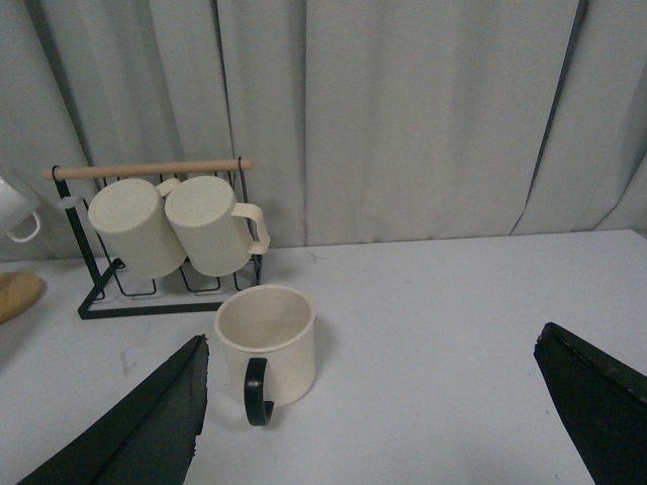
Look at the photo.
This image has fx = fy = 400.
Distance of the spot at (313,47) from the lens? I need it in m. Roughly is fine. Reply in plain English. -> Along the camera's viewing axis, the spot at (313,47) is 0.45 meters out.
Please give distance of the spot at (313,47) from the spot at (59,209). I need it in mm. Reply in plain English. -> The distance separating the spot at (313,47) and the spot at (59,209) is roughly 416 millimeters.
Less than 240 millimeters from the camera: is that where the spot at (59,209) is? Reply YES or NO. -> NO
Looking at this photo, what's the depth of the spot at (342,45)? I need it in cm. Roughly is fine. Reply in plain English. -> The depth of the spot at (342,45) is 46 centimeters.
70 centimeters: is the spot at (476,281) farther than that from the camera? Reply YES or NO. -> NO
